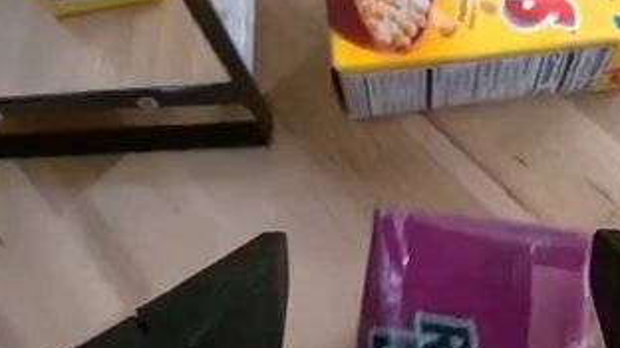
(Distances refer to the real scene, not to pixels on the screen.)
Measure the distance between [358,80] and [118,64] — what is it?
0.084m

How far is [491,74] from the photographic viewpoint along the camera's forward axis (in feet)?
0.740

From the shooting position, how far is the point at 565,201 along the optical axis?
23.3 centimetres

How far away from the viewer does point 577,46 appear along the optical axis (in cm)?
21.3

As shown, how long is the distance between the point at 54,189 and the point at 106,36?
0.071 metres

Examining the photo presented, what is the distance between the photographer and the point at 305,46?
0.275 meters

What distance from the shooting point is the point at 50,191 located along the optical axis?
0.888ft

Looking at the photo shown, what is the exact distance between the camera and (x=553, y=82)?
0.231 m

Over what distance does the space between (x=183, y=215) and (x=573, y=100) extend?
0.160 meters

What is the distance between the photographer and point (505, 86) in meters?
0.233

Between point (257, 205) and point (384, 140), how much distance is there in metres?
0.056

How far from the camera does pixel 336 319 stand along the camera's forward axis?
0.766ft

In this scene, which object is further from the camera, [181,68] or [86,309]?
[86,309]

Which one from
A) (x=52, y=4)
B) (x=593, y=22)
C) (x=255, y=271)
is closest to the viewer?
(x=255, y=271)

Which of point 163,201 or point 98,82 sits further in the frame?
point 163,201

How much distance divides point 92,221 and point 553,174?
0.179 metres

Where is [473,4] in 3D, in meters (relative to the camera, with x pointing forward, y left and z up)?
(0.222, -0.059, 0.060)

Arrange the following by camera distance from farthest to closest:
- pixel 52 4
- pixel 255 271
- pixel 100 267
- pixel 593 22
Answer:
1. pixel 100 267
2. pixel 52 4
3. pixel 593 22
4. pixel 255 271

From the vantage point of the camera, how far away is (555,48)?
21.3cm

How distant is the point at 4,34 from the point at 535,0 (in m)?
0.192

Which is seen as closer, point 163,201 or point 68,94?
point 68,94

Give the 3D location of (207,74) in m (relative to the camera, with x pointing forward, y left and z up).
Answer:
(0.224, 0.034, 0.034)

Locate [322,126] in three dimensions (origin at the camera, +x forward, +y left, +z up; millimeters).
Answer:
(261, -6, 19)
